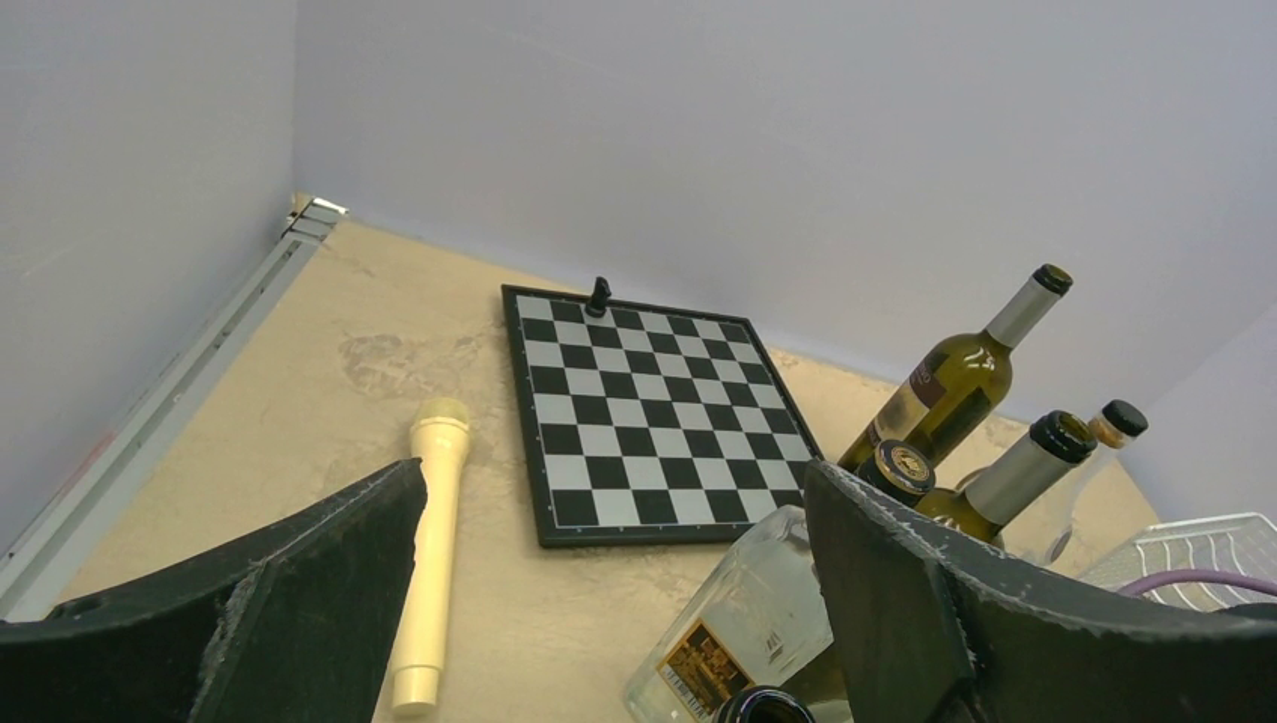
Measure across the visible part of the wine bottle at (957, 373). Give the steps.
Actual size ≈ 7.1 cm
Opposite edges: (932, 348), (992, 407)
Size in the image = sqrt((992 - 932)^2 + (407 - 348)^2) = 84 px
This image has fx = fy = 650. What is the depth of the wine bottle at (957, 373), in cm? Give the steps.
Depth = focal length * actual size / size in the image = 650 * 7.1 / 84 = 54.9 cm
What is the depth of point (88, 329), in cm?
43.7
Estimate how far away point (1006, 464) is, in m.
0.349
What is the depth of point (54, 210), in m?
0.383
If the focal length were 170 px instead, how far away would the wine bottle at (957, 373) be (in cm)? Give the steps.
Depth = focal length * actual size / size in the image = 170 * 7.1 / 84 = 14.4 cm
